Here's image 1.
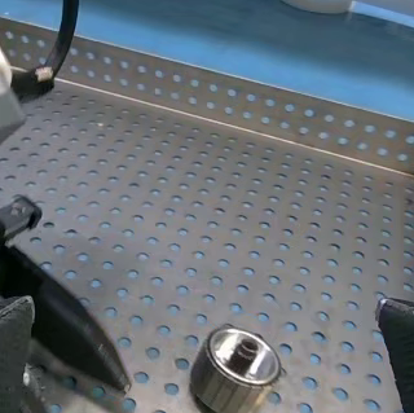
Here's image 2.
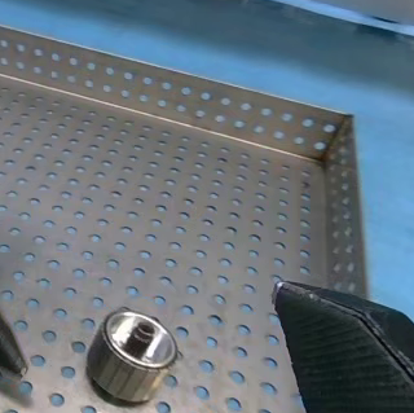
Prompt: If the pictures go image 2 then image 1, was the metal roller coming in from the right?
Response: no

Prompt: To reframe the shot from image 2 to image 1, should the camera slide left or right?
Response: left

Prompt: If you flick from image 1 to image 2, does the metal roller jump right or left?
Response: left

